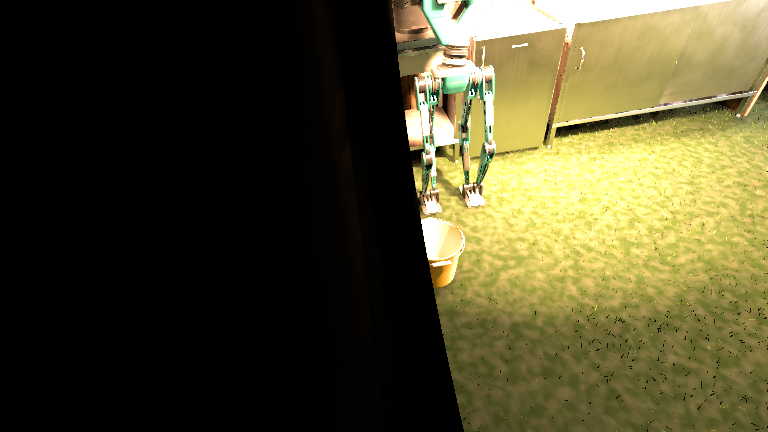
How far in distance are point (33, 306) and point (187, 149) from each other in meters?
0.124

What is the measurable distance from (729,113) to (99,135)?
3870 mm

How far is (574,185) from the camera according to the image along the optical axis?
2.388 m

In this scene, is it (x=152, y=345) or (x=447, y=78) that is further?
(x=447, y=78)

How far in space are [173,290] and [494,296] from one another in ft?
5.996

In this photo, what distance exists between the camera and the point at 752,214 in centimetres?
203.8

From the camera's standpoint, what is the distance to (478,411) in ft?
4.811

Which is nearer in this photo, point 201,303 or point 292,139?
point 201,303

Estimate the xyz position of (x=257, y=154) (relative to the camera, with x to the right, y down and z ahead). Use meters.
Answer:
(-0.118, -0.057, 0.347)

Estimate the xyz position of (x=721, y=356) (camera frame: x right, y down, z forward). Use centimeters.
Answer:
(138.1, 57.5, 152.4)

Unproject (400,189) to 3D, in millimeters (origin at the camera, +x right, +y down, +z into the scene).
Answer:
(1, -2, 30)

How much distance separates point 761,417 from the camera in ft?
4.440

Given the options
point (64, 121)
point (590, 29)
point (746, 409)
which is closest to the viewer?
point (64, 121)

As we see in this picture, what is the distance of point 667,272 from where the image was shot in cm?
184.2

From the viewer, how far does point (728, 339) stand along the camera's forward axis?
61.86 inches

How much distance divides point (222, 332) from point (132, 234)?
0.089 metres

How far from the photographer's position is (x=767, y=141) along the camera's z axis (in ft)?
8.244

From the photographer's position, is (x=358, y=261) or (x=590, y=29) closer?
(x=358, y=261)

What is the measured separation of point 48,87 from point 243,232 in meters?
0.165

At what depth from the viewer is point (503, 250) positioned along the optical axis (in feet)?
6.738

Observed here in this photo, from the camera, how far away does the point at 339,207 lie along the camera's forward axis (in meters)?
1.115

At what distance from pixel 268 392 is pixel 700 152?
125.45 inches

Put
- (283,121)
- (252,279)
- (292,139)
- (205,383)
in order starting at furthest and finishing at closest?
1. (292,139)
2. (283,121)
3. (252,279)
4. (205,383)
